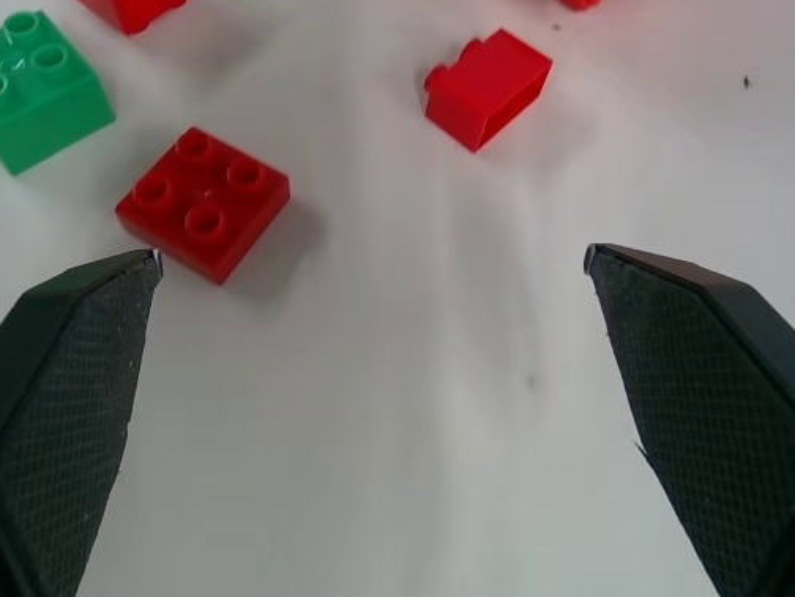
the small red block at (499, 75) len	3.7 centimetres
the small red block at (499, 75) breadth	2.5 centimetres
depth to the small red block at (499, 75)	18.9 centimetres
3D dist the small red block at (499, 75) to the green block at (29, 90)	13.6 centimetres
